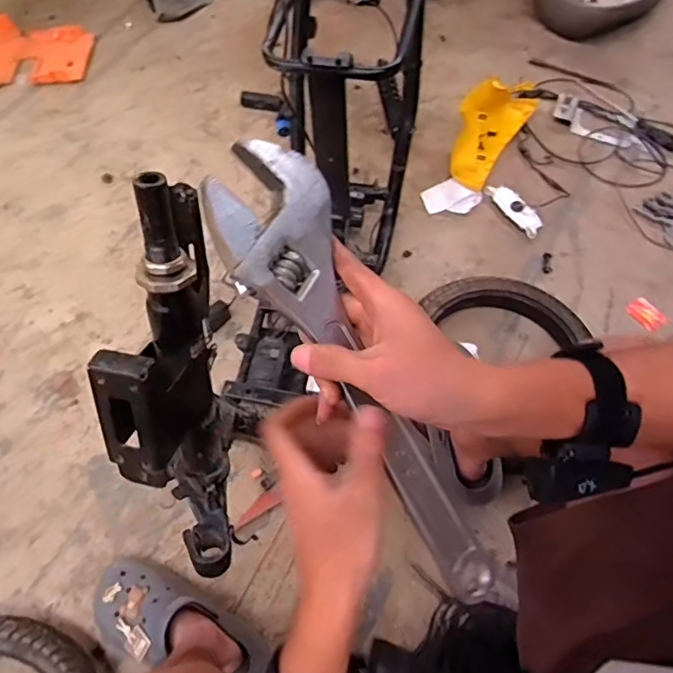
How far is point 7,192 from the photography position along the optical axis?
1.198m

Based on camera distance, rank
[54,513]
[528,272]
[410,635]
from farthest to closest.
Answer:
[528,272] → [54,513] → [410,635]

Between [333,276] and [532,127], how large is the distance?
45.81 inches

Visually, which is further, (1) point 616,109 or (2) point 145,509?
(1) point 616,109

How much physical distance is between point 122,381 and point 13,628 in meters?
0.619

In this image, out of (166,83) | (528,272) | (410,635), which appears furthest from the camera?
(166,83)

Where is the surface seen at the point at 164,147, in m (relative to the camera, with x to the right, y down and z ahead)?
(-0.403, -0.442, 1.276)

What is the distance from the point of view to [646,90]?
1.450 metres

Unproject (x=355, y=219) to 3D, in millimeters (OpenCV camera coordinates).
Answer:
(38, -228, 1060)

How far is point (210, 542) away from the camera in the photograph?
0.550 metres

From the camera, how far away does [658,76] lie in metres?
1.480

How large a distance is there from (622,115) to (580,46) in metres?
0.271

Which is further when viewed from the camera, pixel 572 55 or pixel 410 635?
pixel 572 55

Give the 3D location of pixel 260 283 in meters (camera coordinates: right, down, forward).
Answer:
(-0.046, -0.032, 0.334)

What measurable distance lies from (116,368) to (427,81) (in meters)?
1.297

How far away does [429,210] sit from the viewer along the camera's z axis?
120.1 centimetres

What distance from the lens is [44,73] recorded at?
1.371 m

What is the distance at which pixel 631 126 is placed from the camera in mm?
1358

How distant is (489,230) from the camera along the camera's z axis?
116.6 cm

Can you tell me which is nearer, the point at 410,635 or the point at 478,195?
the point at 410,635

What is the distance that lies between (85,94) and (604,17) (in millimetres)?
1360

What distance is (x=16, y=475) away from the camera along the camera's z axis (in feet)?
3.045

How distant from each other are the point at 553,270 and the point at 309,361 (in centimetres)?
92.3
